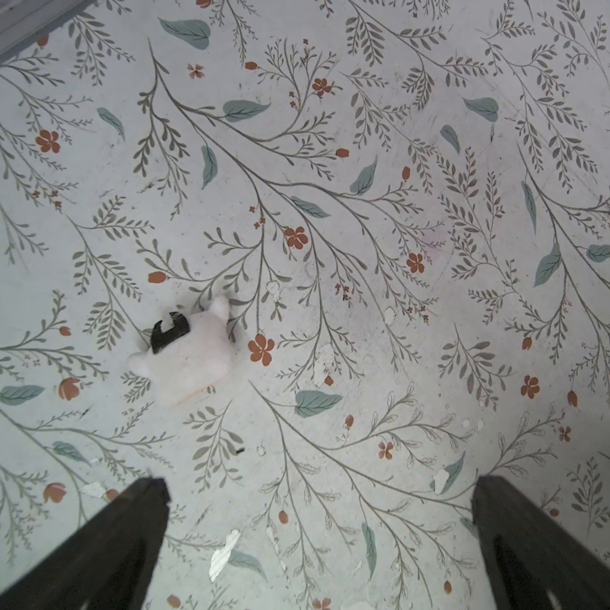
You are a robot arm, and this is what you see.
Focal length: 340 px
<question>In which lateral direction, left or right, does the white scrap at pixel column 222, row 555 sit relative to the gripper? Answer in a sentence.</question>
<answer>With the gripper as reference, the white scrap at pixel column 222, row 555 sits to the left.</answer>
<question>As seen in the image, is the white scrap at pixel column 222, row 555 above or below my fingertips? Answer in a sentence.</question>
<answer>In the image, the white scrap at pixel column 222, row 555 is below the fingertips.</answer>
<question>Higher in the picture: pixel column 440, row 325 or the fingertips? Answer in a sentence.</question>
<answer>In the picture, pixel column 440, row 325 appears higher than the fingertips.</answer>
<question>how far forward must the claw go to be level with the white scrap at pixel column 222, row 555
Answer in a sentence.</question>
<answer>Along the tool axis, the white scrap at pixel column 222, row 555 sits beyond the tool tip by 2.4 inches.</answer>
